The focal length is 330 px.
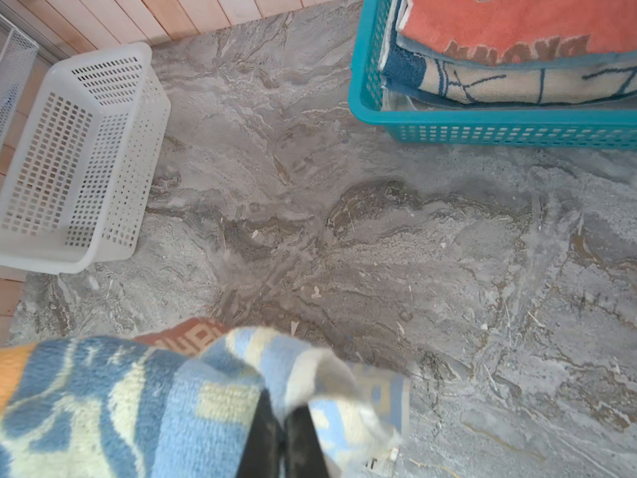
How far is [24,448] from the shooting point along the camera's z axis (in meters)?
0.098

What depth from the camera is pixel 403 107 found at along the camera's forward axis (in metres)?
0.411

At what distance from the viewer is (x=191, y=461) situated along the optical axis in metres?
0.093

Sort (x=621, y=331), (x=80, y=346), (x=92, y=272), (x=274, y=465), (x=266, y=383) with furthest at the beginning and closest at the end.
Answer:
(x=92, y=272) > (x=621, y=331) > (x=80, y=346) > (x=266, y=383) > (x=274, y=465)

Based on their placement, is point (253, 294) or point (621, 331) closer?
point (621, 331)

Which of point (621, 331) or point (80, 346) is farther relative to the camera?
point (621, 331)

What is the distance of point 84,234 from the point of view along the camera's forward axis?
55.2 centimetres

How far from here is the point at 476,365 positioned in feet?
1.183

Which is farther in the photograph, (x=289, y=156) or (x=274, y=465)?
(x=289, y=156)

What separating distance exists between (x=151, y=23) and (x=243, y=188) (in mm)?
392

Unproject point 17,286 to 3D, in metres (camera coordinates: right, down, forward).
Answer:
(-0.621, 0.093, 0.624)

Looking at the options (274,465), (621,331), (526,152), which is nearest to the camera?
(274,465)

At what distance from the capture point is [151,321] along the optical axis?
47.6cm

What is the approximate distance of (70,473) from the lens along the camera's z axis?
0.321 feet

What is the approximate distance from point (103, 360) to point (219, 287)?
0.357m

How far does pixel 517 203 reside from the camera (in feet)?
1.264

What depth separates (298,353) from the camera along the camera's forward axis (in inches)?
3.76

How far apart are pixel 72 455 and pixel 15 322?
2.177ft

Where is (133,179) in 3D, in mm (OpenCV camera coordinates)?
(-286, -86, 479)

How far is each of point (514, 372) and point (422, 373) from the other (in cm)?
8.2

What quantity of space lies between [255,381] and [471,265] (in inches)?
13.30

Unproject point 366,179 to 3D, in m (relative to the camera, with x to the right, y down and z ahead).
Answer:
(0.059, -0.074, 0.437)

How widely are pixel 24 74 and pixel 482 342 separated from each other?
2.579 feet
